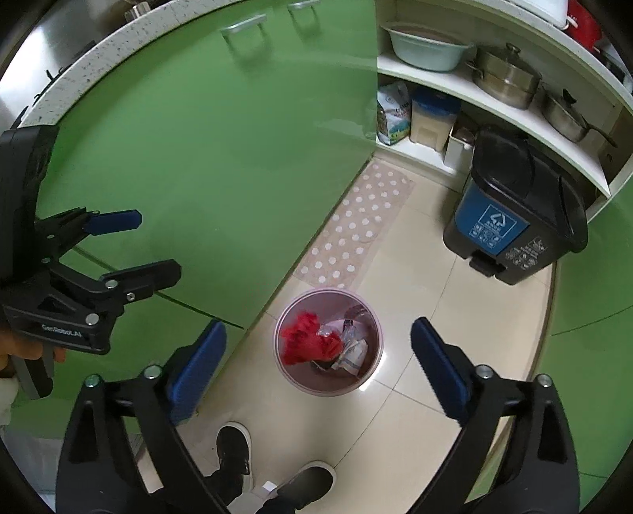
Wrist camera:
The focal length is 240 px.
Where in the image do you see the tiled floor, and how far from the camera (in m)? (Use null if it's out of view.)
(x=427, y=301), 0.711m

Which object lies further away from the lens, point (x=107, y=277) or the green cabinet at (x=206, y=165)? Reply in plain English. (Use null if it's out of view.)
Of point (x=107, y=277) and the green cabinet at (x=206, y=165), the camera is farther from the green cabinet at (x=206, y=165).

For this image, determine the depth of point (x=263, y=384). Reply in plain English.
The distance between the lens and point (x=263, y=384) is 0.670m.

